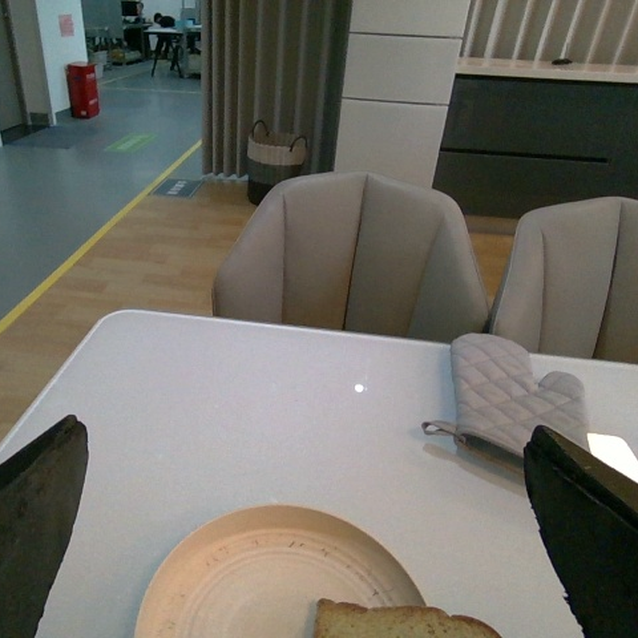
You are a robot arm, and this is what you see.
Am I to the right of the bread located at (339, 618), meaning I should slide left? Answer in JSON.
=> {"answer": false}
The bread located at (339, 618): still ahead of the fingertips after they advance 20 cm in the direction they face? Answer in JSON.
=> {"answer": false}
